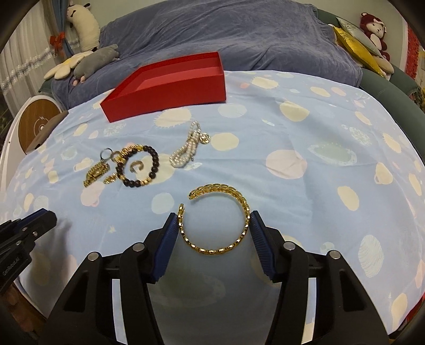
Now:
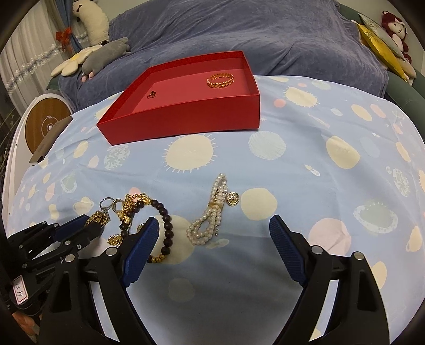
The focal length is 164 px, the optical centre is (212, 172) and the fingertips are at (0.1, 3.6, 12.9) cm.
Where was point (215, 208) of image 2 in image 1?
[191, 141]
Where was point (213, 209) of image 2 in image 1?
[190, 142]
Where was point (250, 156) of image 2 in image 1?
[219, 116]
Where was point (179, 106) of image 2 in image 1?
[166, 85]
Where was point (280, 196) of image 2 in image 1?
[241, 136]
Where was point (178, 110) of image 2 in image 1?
[165, 88]
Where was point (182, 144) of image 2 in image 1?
[168, 113]
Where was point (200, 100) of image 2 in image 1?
[180, 80]
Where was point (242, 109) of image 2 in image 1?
[212, 86]
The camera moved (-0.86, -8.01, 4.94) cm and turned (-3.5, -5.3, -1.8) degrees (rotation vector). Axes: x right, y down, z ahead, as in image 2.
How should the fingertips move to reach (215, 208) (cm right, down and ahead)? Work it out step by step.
Match in image 1: (191, 141)
Lens distortion: small
Corrected for the turn = (191, 141) rotated by (3.5, 5.3, 1.8) degrees = (207, 130)
Shift in y = 130 - 208 = -78 px
Pixels from centre = 130 - 172 = -42 px
Depth = (focal length * move down - pixels from centre * move ahead) / shift = (164 * (-8.01) - (-42) * 4.94) / (-78) = (-1313.64 - (-207.48)) / (-78) = -1106.16 / (-78) = 14.2 cm
Right of the camera = (x - centre x) * depth / focal length = (215 - 212) * 14.2 / 164 = 0.3 cm
Down from the camera = (y - centre y) * depth / focal length = (208 - 172) * 14.2 / 164 = 3.1 cm
From the fingertips = (right, down, depth) - fingertips = (0.3, 3.1, 14.2) - (0.1, 3.6, 12.9) = (0.2, -0.5, 1.3) cm
Would the fingertips close on that exact spot? maybe
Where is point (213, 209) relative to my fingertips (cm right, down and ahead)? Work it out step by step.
Match in image 1: (190, 142)
Lens distortion: small
Corrected for the turn = (190, 142) rotated by (3.5, 5.3, 1.8) degrees = (206, 131)
Shift in y = 131 - 209 = -78 px
Pixels from centre = 131 - 172 = -41 px
Depth = (focal length * move down - pixels from centre * move ahead) / shift = (164 * (-8.01) - (-41) * 4.94) / (-78) = (-1313.64 - (-202.54)) / (-78) = -1111.1 / (-78) = 14.2 cm
Right of the camera = (x - centre x) * depth / focal length = (213 - 212) * 14.2 / 164 = 0.1 cm
Down from the camera = (y - centre y) * depth / focal length = (209 - 172) * 14.2 / 164 = 3.2 cm
From the fingertips = (right, down, depth) - fingertips = (0.1, 3.2, 14.2) - (0.1, 3.6, 12.9) = (0.0, -0.4, 1.3) cm
Would the fingertips close on that exact spot? maybe
